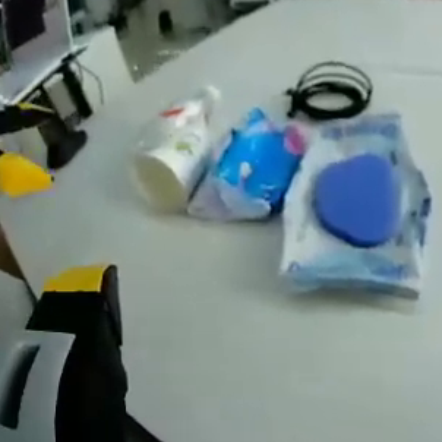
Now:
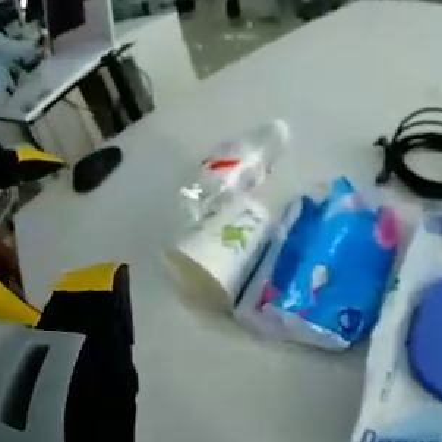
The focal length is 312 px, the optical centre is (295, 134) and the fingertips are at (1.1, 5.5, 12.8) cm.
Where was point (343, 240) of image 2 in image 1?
[260, 147]
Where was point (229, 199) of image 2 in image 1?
[178, 130]
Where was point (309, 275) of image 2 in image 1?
[238, 168]
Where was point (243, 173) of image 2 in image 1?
[188, 119]
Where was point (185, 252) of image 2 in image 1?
[150, 155]
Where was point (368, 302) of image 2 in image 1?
[281, 184]
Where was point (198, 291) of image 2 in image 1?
[160, 203]
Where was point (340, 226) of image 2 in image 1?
[257, 138]
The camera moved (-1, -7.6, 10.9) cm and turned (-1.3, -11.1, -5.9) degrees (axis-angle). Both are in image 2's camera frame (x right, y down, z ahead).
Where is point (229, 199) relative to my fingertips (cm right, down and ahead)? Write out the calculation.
Same point in image 1: (178, 130)
Lens distortion: small
Without the rotation = (178, 130) rotated by (1.3, 11.1, 5.9) degrees = (244, 115)
Parallax in y = 115 - 199 = -84 px
Pixels from centre = 115 - 134 = -19 px
Depth = (focal length * move down - pixels from centre * move ahead) / parallax = (312 * (-7.6) - (-19) * 10.9) / (-84) = (-2371.2 - (-207.1)) / (-84) = -2164.1 / (-84) = 25.8 cm
Right of the camera ≈ -5.7 cm
Down from the camera ≈ 5.6 cm
Offset = (right, down, depth) - fingertips = (-5.7, 5.6, 25.8) - (1.1, 5.5, 12.8) = (-6.8, 0.1, 13.0) cm
Is that point where the fingertips would close? no
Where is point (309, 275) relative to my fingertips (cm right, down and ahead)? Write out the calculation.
Same point in image 1: (238, 168)
Lens distortion: too large to triangulate
Depth ≈ 19.3 cm
Right of the camera ≈ 0.9 cm
Down from the camera ≈ 9.4 cm
Offset = (right, down, depth) - fingertips = (0.9, 9.4, 19.3) - (1.1, 5.5, 12.8) = (-0.2, 3.9, 6.5) cm
Is that point where the fingertips would close? no
